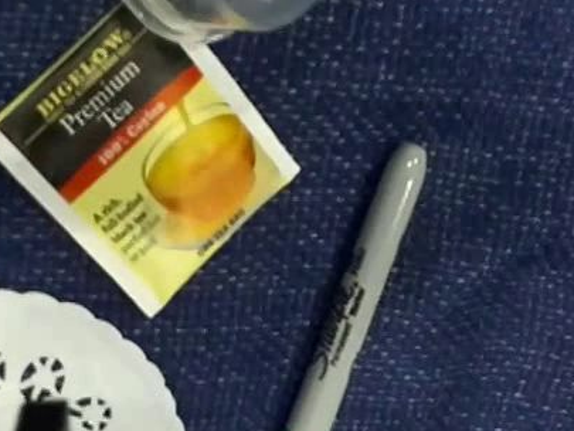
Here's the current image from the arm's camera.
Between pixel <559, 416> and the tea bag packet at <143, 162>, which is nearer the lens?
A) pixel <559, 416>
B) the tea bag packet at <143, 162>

B)

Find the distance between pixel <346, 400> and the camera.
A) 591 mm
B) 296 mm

B)

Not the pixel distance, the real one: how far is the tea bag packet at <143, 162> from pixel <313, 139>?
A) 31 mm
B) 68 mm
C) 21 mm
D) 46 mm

D)

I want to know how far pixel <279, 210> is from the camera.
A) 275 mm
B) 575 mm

A)

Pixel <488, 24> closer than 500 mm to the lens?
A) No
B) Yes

B)

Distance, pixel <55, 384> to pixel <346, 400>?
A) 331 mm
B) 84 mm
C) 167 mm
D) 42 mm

B)

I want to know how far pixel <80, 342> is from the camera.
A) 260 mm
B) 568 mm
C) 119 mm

A)

